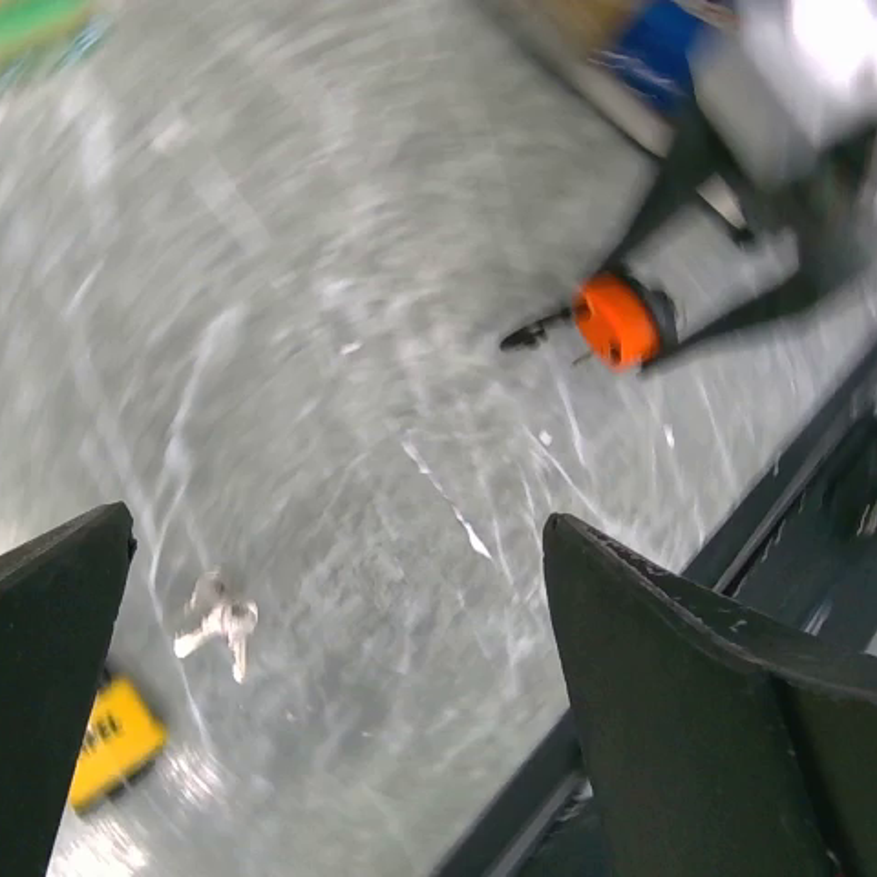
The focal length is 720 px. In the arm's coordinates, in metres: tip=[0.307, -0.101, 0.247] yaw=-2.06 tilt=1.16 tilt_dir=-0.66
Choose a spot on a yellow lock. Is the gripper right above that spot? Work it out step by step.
Yellow lock: pixel (125, 735)
Going straight down, the gripper lands at: (184, 579)
Gap right in the picture ≈ -0.025 m
Gap up in the picture ≈ -0.071 m
Picture right, in the arm's axes = (cos(yaw), sin(yaw)) = (cos(-2.06), sin(-2.06)) = (-0.470, -0.883)
Picture up, in the arm's axes = (-sin(yaw), cos(yaw)) = (0.883, -0.470)
Move = gap right × picture right + gap up × picture up = -0.025 × (-0.470, -0.883) + (-0.071) × (0.883, -0.470) = (-0.051, 0.055) m
Goal = tip + move = (0.307, -0.101) + (-0.051, 0.055) = (0.256, -0.046) m
Distance to move = √((-0.051)² + 0.055²) = 0.075 m
Lined up (within 0.02 m)? 0.075 ≥ 0.02, so no
